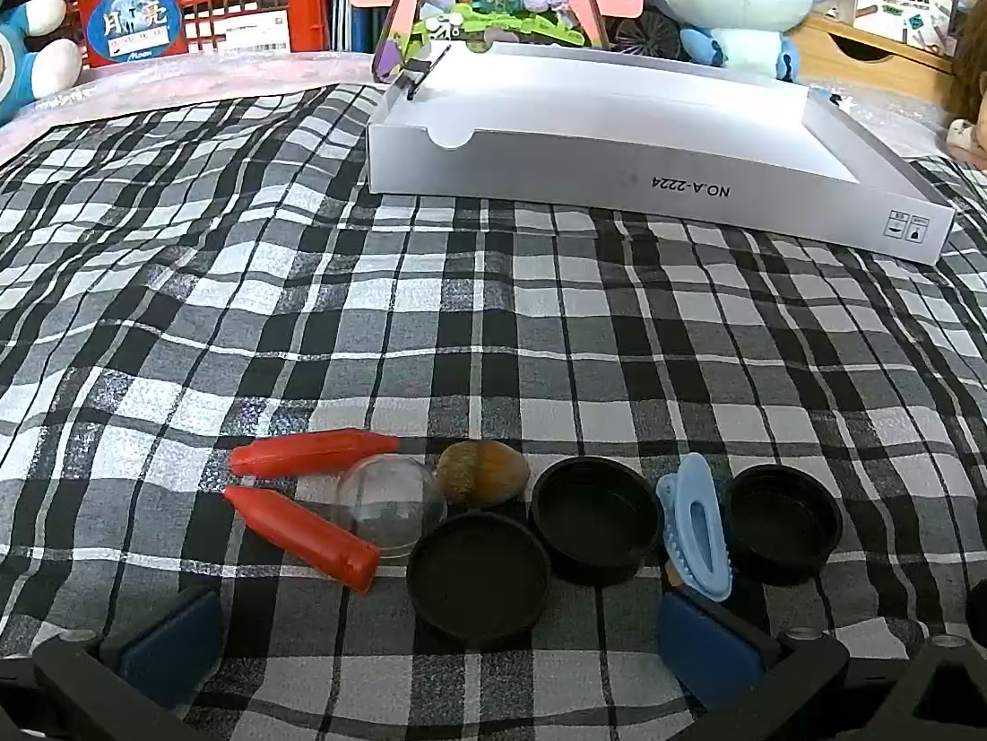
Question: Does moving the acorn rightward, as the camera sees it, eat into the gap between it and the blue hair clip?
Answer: yes

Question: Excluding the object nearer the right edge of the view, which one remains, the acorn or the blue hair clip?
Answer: the acorn

